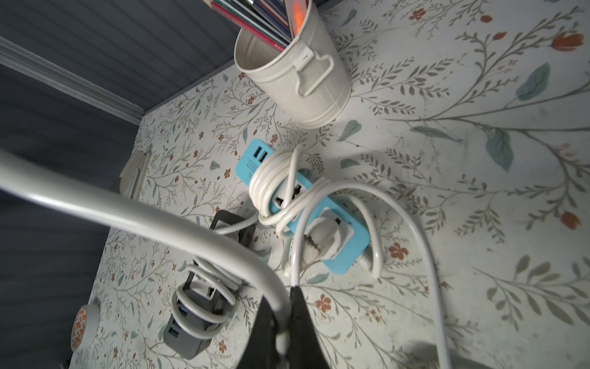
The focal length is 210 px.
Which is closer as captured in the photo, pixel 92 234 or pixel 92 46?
pixel 92 46

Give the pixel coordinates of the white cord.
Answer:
(178, 225)

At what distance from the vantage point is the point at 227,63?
0.459m

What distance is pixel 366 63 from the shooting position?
10.15 inches

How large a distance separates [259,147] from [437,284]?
20.2 cm

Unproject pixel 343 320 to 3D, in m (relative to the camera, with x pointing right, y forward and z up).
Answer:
(0.056, 0.201, -0.126)

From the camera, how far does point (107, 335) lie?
464 mm

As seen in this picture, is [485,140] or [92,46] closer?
[485,140]

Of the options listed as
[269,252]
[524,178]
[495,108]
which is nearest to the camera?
[524,178]

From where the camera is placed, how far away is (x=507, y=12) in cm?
18.6

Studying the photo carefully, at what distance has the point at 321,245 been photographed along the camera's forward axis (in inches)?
6.56

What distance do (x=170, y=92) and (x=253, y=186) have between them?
1.954 feet

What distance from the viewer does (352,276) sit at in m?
0.207

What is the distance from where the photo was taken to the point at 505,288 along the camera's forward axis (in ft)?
0.482

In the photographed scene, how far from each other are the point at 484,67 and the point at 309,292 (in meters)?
0.264

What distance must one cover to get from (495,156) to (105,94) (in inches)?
37.10

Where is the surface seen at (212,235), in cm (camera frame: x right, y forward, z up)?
(-2.2, 6.2, -1.5)

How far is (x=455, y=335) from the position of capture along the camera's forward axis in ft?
0.510
